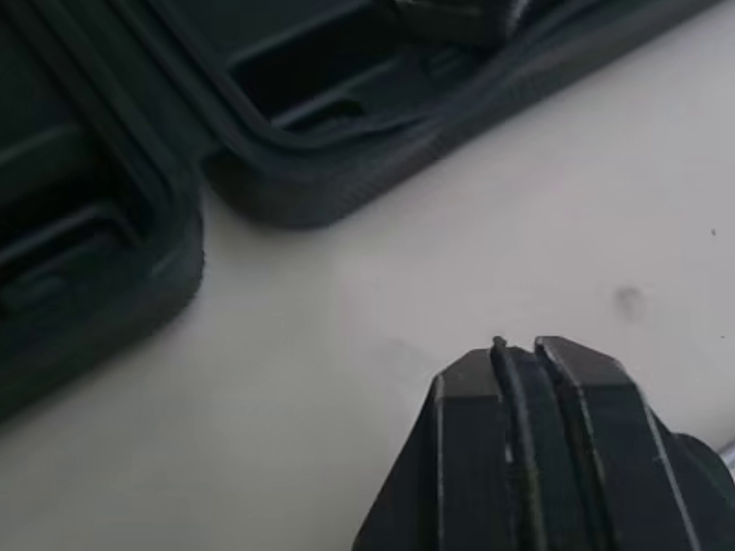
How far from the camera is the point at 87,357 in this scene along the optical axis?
138 millimetres

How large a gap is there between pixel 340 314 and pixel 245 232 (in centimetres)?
2.7

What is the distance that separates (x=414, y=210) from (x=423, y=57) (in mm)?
38

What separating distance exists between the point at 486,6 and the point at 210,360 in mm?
97

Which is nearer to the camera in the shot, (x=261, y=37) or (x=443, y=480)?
(x=443, y=480)

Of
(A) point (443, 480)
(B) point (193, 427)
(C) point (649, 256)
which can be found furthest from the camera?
(C) point (649, 256)

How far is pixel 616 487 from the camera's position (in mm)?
59

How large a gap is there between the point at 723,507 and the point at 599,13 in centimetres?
13.8

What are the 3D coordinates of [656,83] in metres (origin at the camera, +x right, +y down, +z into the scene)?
(0.076, -0.051, 0.187)

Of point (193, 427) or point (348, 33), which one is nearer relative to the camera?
point (193, 427)

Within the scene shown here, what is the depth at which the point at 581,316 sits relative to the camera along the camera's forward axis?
155 mm

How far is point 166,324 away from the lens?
0.15 m

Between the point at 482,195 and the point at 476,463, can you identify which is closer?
the point at 476,463

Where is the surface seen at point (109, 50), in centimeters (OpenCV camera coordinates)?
(-5.1, -4.4, 15.2)

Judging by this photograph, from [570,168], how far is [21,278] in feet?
0.39

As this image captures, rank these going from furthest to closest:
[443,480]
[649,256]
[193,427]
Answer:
[649,256], [193,427], [443,480]

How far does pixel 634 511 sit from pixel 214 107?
0.383 feet

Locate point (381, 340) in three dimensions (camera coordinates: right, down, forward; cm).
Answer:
(0.3, 1.3, 14.9)

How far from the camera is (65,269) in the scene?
14.2 cm

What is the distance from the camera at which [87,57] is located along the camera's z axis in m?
0.15

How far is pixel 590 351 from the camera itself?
0.263ft

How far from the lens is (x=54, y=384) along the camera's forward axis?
0.14 metres

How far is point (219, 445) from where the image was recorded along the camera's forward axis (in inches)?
5.39
